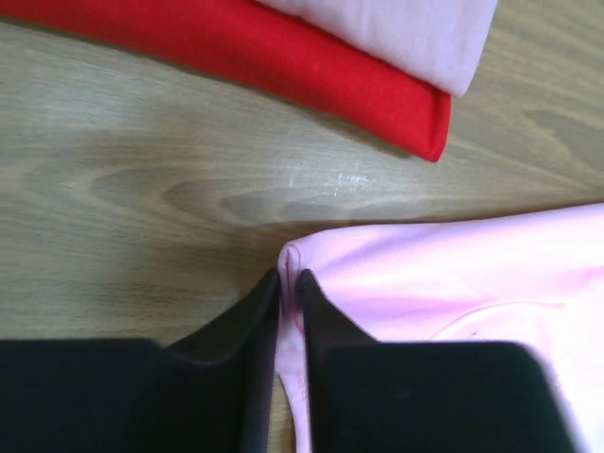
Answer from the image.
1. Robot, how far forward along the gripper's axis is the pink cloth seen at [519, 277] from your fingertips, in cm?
3.8 centimeters
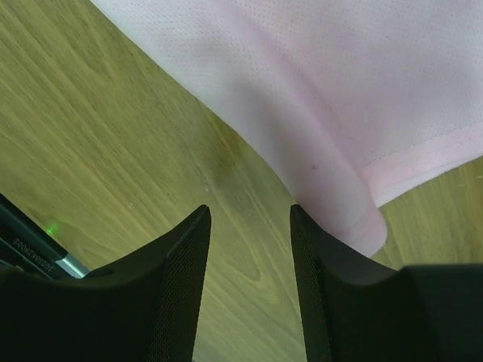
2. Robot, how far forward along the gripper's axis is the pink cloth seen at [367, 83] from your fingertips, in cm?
2.1 centimeters
